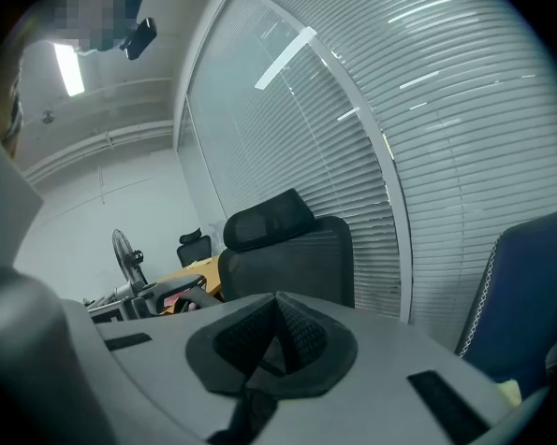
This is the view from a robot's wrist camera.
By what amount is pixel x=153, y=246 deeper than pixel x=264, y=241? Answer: 43.8 inches.
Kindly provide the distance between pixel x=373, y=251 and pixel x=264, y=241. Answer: 15.2 inches.
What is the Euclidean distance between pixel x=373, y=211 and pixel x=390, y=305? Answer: 15.0 inches.
